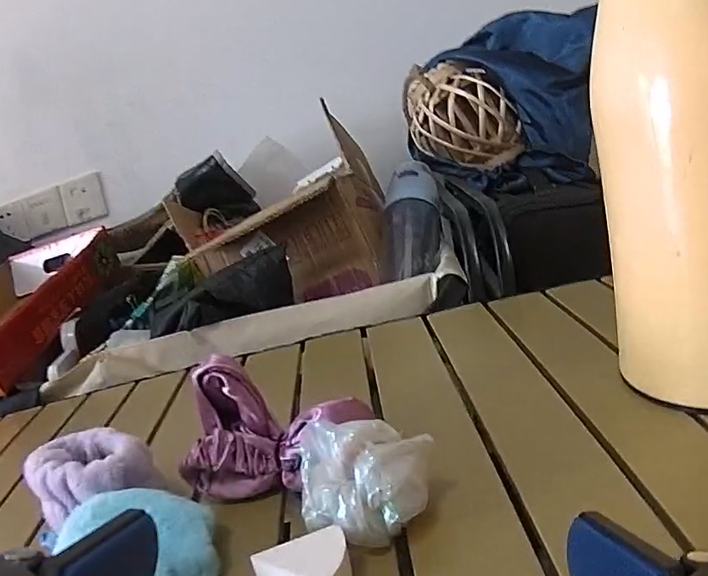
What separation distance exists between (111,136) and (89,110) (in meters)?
0.07

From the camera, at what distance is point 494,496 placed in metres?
0.30

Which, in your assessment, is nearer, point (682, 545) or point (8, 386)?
point (682, 545)

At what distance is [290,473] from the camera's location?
0.34 meters

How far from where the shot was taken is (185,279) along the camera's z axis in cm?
82.1

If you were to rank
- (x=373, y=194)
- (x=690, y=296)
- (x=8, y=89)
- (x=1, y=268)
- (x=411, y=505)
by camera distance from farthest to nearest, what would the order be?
1. (x=8, y=89)
2. (x=1, y=268)
3. (x=373, y=194)
4. (x=690, y=296)
5. (x=411, y=505)

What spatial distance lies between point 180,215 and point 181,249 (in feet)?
0.44

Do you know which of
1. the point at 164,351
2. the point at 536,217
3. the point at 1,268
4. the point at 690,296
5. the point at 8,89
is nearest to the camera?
the point at 690,296

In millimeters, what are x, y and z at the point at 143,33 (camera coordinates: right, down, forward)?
(-386, -480, 1063)

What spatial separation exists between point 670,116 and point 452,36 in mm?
881

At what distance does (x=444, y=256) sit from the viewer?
70.9 cm

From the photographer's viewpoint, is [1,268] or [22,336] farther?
[1,268]

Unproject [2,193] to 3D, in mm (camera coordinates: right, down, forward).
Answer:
(-691, -205, 1107)

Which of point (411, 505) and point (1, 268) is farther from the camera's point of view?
point (1, 268)

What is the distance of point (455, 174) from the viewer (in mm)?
999

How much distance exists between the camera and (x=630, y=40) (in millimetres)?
298

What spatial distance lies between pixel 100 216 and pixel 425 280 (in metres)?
0.74

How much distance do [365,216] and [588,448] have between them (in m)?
0.51

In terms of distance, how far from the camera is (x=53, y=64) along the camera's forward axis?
106.3 centimetres

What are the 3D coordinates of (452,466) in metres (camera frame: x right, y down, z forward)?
(0.054, 0.097, 0.334)

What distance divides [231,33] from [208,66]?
7.3cm

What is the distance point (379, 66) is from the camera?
109.6cm

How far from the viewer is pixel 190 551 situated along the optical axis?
0.889 ft
